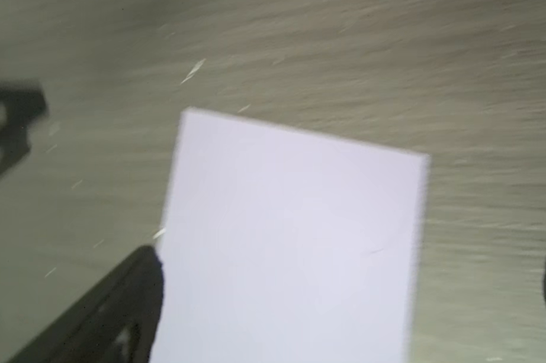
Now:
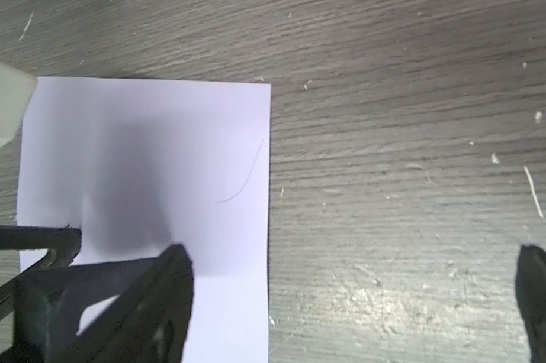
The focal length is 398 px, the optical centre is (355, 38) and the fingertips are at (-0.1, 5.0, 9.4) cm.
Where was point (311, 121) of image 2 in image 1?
[462, 193]
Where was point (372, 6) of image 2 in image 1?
[529, 105]
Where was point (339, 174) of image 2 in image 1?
[486, 243]
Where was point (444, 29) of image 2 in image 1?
out of view
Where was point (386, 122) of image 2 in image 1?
[535, 205]
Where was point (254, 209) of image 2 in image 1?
[399, 263]
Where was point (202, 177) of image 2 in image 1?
[351, 226]
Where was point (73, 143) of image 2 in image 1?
[227, 176]
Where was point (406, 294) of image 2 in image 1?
[545, 362]
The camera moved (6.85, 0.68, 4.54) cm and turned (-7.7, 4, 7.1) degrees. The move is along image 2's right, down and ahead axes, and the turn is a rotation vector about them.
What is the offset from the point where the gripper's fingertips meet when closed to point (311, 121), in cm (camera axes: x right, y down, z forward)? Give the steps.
Match in image 1: (462, 193)
Lens distortion: small
Without the rotation = (462, 193) rotated by (7.7, -4, -7.1) degrees = (443, 120)
Parallax in x = 443 - 311 = 132 px
Pixels from centre = 443 - 355 = 88 px
Depth = (focal length × move right - pixels from centre × move ahead) / parallax = (398 × 6.85 - 88 × 4.54) / 132 = (2726.3 - 399.52) / 132 = 2326.78 / 132 = 17.6 cm
Right of the camera ≈ -2.0 cm
Down from the camera ≈ 3.4 cm
From the fingertips = (right, down, depth) - fingertips = (-2.0, 3.4, 17.6) - (-0.1, 5.0, 9.4) = (-1.9, -1.6, 8.2) cm
Would closing now pinch that exact spot? no
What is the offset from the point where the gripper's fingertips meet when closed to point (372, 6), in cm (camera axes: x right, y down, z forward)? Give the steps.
Match in image 1: (529, 105)
Lens distortion: small
Without the rotation = (529, 105) rotated by (7.7, -4, -7.1) degrees = (499, 31)
Parallax in x = 499 - 372 = 127 px
Pixels from centre = 499 - 355 = 144 px
Depth = (focal length × move right - pixels from centre × move ahead) / parallax = (398 × 6.85 - 144 × 4.54) / 127 = (2726.3 - 653.76) / 127 = 2072.54 / 127 = 16.3 cm
Right of the camera = (x - centre x) × depth / focal length = (372 - 355) × 16.3 / 398 = 0.7 cm
Down from the camera = (y - centre y) × depth / focal length = (6 - 38) × 16.3 / 398 = -1.3 cm
From the fingertips = (right, down, depth) - fingertips = (0.7, -1.3, 16.3) - (-0.1, 5.0, 9.4) = (0.8, -6.3, 6.9) cm
Would closing now pinch that exact spot? no
